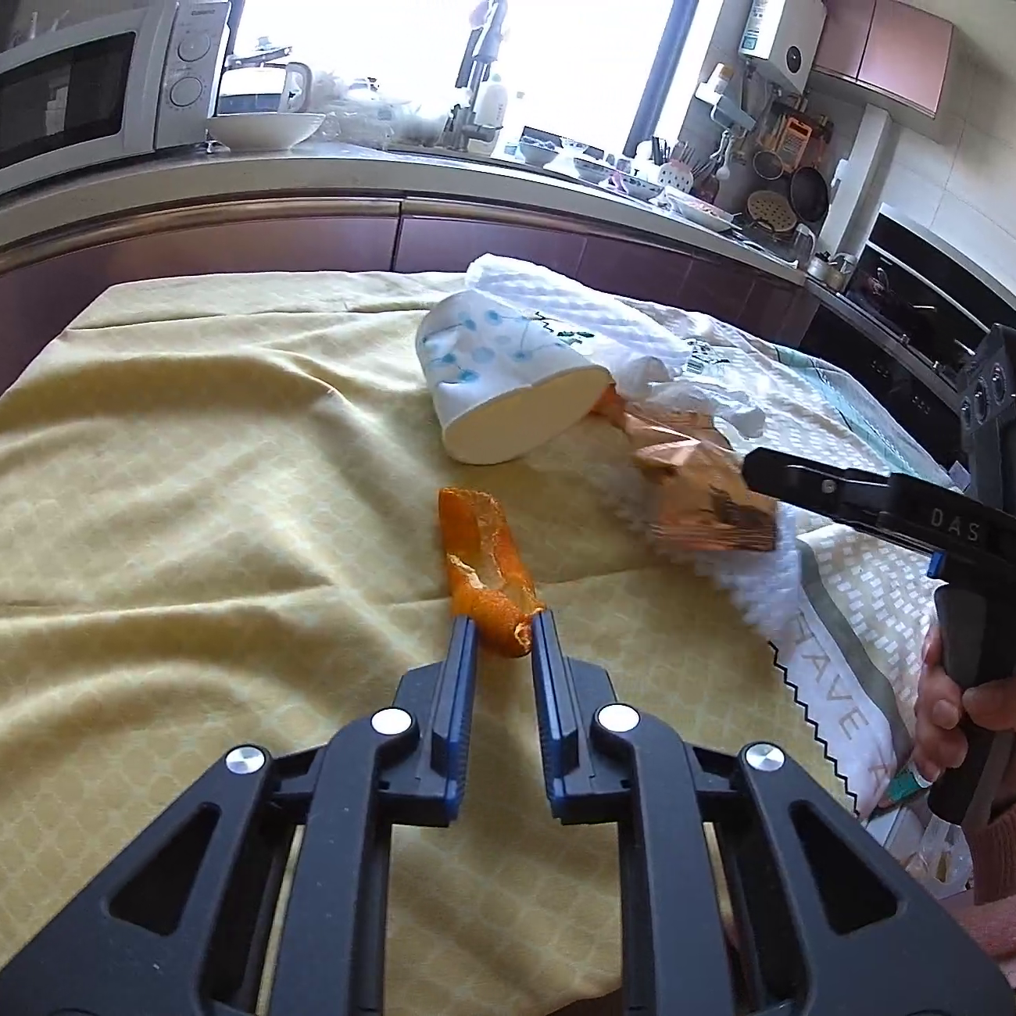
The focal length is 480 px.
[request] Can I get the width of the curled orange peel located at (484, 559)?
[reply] 2.7 centimeters
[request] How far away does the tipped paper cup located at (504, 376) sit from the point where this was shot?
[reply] 20.3 centimeters
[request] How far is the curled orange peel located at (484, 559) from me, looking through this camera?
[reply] 16.0 centimeters
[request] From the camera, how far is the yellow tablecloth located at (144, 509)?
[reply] 14.8 centimeters
